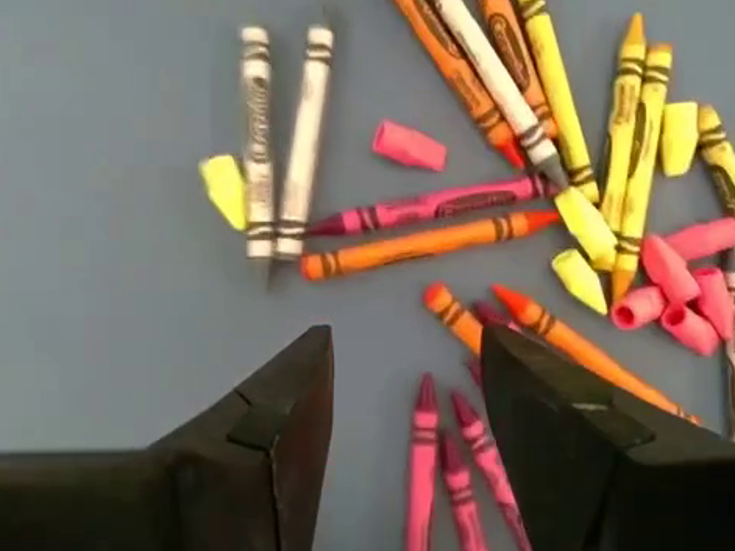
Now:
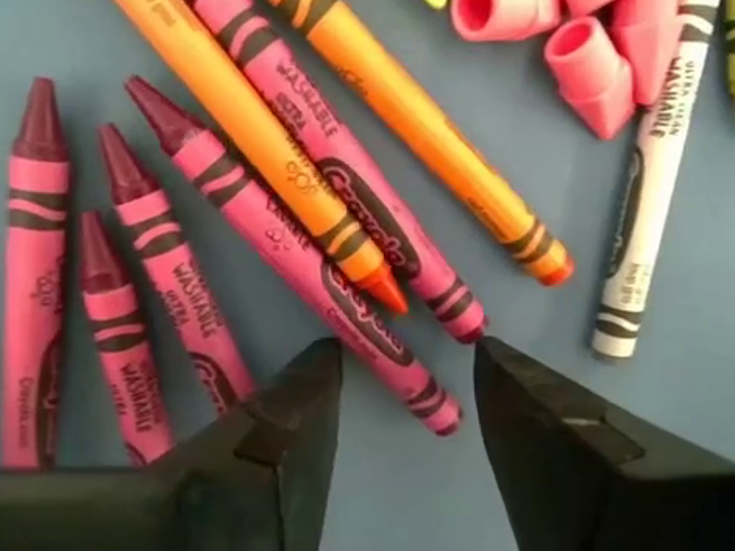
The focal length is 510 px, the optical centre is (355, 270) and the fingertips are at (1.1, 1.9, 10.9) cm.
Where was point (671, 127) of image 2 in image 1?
out of view
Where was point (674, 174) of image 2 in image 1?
out of view
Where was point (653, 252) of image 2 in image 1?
out of view
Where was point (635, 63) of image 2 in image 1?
[712, 320]
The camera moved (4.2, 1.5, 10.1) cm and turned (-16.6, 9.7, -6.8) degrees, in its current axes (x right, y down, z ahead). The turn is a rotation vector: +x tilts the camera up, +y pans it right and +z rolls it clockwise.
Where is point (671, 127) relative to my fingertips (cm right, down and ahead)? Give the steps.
Match in image 1: out of view, so can't triangulate
Estimated depth ≈ 9.7 cm
Right of the camera = (x - centre x) * depth / focal length = (671 - 355) * 9.7 / 510 = 6.0 cm
Down from the camera = (y - centre y) * depth / focal length = (127 - 270) * 9.7 / 510 = -2.7 cm
From the fingertips = (right, down, depth) - fingertips = (6.0, -2.7, 9.7) - (1.1, 1.9, 10.9) = (4.9, -4.6, -1.2) cm
Would closing now pinch that exact spot? no
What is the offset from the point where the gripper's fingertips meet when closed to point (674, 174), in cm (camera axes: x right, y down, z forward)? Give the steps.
Match in image 1: out of view, so can't triangulate
Estimated depth ≈ 10.1 cm
Right of the camera = (x - centre x) * depth / focal length = (674 - 355) * 10.1 / 510 = 6.3 cm
Down from the camera = (y - centre y) * depth / focal length = (174 - 270) * 10.1 / 510 = -1.9 cm
From the fingertips = (right, down, depth) - fingertips = (6.3, -1.9, 10.1) - (1.1, 1.9, 10.9) = (5.2, -3.8, -0.8) cm
Would closing now pinch that exact spot? no
